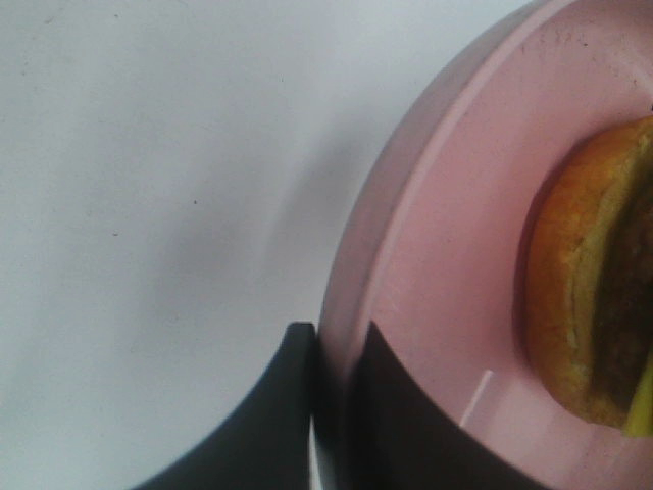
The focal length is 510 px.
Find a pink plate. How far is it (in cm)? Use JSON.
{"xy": [439, 255], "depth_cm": 14.2}
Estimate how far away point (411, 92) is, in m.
0.306
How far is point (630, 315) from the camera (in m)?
0.138
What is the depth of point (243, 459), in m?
0.065
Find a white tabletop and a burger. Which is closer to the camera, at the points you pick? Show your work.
White tabletop: at (154, 203), depth ≈ 22.3 cm
Burger: at (592, 286), depth ≈ 14.7 cm
Depths: 14.7 < 22.3
Closer: burger
